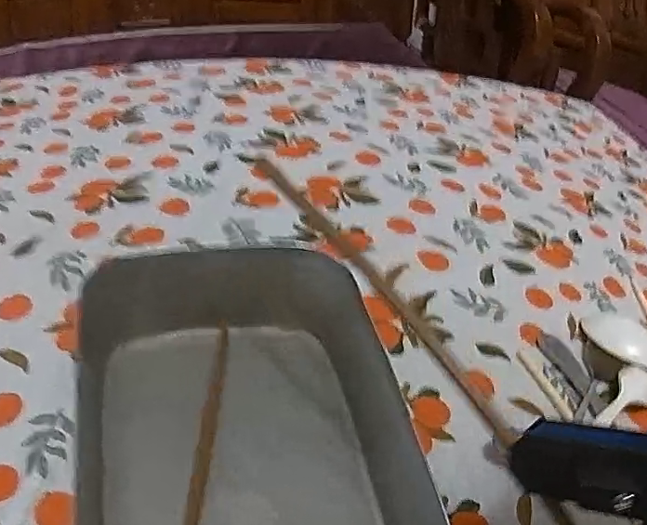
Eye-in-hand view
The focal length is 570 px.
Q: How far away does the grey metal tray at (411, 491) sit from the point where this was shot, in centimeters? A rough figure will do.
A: 20 cm
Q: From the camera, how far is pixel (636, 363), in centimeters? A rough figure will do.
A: 32 cm
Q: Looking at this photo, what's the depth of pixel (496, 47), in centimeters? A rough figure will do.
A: 92 cm
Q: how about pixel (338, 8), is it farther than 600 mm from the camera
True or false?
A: True
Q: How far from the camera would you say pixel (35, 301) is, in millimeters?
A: 297 mm
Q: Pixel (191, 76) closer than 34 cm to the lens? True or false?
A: False
